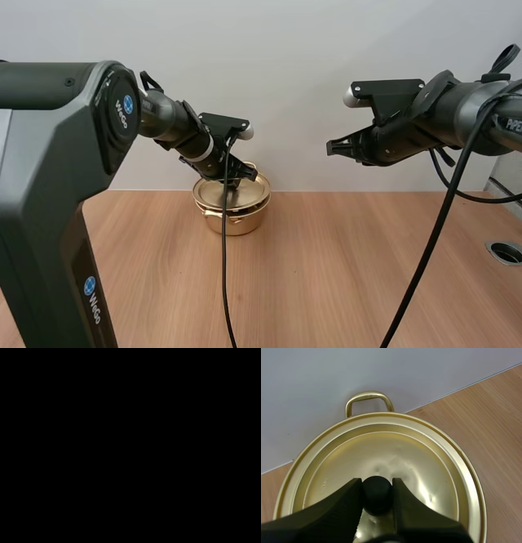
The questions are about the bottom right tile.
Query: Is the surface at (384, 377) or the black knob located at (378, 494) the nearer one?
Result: The black knob located at (378, 494)
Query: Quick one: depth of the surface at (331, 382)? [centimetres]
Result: About 14.9 cm
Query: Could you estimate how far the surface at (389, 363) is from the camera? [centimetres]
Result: About 16.3 cm
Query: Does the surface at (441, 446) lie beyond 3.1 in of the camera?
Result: Yes
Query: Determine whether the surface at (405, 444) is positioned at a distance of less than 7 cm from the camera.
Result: No
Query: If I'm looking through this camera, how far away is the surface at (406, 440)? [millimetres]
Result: About 160 mm
